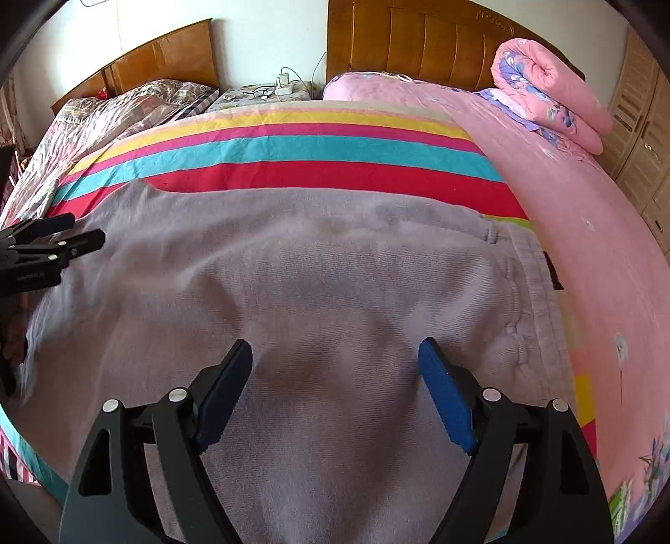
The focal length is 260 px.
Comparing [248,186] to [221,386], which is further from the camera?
[248,186]

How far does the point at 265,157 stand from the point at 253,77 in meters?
1.355

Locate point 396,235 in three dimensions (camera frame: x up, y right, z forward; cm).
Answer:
(2.5, 3.6, 15.4)

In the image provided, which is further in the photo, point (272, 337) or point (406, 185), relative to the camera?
point (406, 185)

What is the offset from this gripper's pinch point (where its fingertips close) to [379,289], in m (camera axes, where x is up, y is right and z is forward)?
(0.030, 0.022, 0.008)

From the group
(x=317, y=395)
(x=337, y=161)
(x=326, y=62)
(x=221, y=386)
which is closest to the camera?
(x=221, y=386)

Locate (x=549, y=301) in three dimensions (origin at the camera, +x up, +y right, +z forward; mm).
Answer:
(-17, 145, 131)

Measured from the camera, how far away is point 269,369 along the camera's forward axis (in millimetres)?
120

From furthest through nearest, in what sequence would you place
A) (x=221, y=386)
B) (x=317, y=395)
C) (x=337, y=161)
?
1. (x=337, y=161)
2. (x=317, y=395)
3. (x=221, y=386)

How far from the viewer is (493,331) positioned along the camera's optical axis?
0.394 ft

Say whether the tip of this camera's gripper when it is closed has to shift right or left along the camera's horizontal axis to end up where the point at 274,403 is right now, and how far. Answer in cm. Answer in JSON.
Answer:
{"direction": "left", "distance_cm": 3.2}

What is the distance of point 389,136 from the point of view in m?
0.292

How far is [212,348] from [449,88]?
4.574ft

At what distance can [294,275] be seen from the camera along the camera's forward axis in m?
0.143

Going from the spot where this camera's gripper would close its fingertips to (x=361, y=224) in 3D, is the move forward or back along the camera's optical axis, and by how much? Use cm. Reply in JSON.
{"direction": "forward", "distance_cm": 4.8}

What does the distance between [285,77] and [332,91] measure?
0.358 meters

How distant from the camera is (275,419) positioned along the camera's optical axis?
0.355 ft

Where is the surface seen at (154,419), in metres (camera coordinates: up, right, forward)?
(-0.042, -0.055, 0.054)

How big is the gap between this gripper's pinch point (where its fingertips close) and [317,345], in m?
0.011

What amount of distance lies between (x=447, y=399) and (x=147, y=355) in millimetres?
161

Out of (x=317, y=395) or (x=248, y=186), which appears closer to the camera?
(x=317, y=395)

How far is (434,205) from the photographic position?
0.172 metres

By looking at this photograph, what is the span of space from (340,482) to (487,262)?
0.469 feet

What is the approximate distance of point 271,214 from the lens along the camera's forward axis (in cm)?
18.5

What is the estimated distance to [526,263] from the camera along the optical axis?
0.143 m

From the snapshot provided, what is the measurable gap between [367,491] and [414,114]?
46.8cm

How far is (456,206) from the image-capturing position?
0.568 ft
